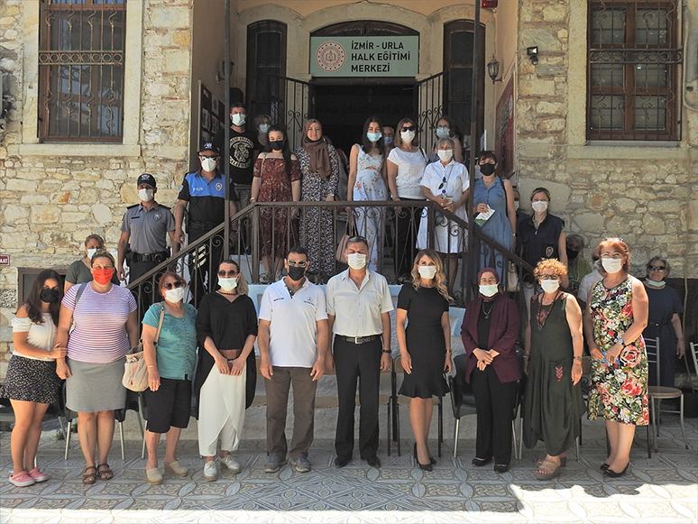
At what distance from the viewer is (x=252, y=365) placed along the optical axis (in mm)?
4832

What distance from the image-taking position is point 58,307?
4.77 metres

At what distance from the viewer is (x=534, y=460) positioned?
4984 millimetres

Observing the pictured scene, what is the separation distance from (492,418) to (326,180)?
2.73 metres

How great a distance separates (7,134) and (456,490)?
6201mm

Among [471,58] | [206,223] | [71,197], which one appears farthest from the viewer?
[471,58]

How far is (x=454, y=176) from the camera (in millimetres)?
5879

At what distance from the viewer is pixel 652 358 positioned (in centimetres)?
599

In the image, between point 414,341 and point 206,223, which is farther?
point 206,223

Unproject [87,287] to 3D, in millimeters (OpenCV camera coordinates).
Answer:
(-1899, 183, 4680)

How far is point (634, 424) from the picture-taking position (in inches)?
181

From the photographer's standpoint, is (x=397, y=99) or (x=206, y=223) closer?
(x=206, y=223)

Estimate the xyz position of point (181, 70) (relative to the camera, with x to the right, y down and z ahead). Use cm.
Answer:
(-186, -212, 718)

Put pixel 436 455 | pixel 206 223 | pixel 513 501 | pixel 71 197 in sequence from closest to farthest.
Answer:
1. pixel 513 501
2. pixel 436 455
3. pixel 206 223
4. pixel 71 197

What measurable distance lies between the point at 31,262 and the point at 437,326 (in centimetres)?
491

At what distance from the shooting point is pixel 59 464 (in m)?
5.08

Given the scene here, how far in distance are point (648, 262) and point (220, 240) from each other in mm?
4328

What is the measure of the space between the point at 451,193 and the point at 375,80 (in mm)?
3699

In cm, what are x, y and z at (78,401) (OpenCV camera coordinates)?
(-192, 99, 458)

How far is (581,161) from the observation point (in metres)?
6.92

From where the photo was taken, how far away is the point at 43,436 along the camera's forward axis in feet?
19.4

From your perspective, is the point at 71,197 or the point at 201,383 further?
the point at 71,197

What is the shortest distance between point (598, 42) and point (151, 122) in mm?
4990
